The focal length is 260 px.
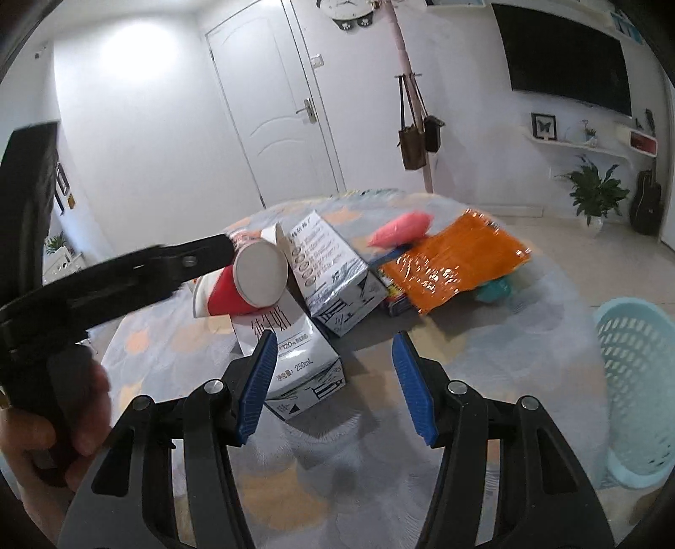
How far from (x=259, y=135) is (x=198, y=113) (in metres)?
0.559

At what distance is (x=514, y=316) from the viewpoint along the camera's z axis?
176 mm

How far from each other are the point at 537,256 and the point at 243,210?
229.5 centimetres

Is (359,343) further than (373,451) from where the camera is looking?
Yes

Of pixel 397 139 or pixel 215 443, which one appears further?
pixel 397 139

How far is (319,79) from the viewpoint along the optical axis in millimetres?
1420

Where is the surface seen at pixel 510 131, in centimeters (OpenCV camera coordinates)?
(110.0, -91.2, 119.4)

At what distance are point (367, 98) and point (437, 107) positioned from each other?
0.461 meters

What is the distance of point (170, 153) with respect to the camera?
135.0 centimetres

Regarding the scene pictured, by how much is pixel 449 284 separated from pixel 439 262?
27 millimetres

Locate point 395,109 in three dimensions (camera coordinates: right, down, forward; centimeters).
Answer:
(37.3, -106.7, 141.3)

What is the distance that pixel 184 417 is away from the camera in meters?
0.061

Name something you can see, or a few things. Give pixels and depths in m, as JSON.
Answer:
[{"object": "milk carton", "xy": [295, 359], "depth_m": 0.149}]

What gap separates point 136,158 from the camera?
1.090m

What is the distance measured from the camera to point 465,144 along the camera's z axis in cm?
138.8

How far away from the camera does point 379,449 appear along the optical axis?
13.0 cm

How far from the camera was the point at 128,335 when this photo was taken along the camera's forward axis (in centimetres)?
27.2
